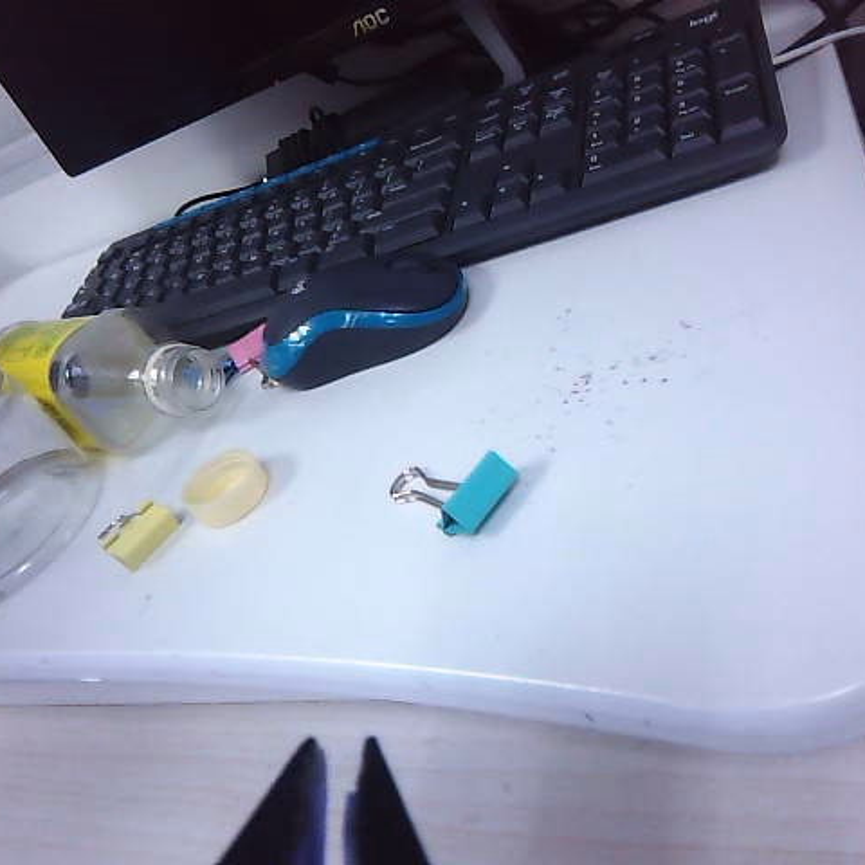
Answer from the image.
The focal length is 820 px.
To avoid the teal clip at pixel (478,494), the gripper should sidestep left.
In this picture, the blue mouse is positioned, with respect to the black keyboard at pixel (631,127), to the left.
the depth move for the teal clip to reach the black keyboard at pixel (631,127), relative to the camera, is farther
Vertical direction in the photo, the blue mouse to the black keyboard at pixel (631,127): up.
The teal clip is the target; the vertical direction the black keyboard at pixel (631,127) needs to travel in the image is down.
